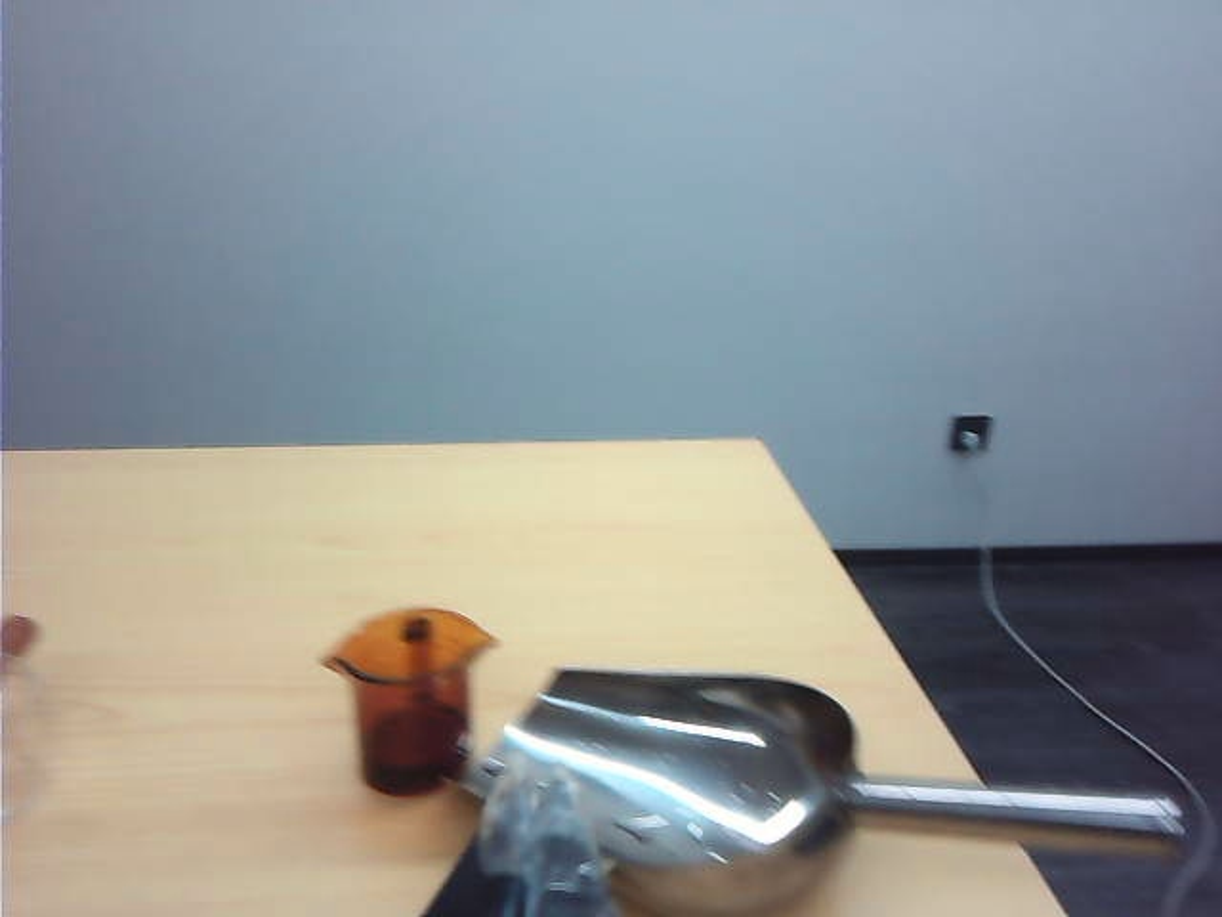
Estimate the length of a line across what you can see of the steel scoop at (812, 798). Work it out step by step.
Actual span: about 26.2 cm
Edge pixels: (468, 786), (1178, 812)
Apparent span = sqrt((1178 - 468)^2 + (812 - 786)^2) = 710 px
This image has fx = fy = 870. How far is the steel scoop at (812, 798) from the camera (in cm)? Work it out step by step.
Distance from the camera = focal length * actual span / apparent span = 870 * 26.2 / 710 = 32.1 cm
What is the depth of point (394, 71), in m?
1.616
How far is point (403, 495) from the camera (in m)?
0.672
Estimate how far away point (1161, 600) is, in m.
2.064
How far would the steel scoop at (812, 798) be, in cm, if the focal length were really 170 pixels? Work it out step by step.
Distance from the camera = focal length * actual span / apparent span = 170 * 26.2 / 710 = 6.3 cm
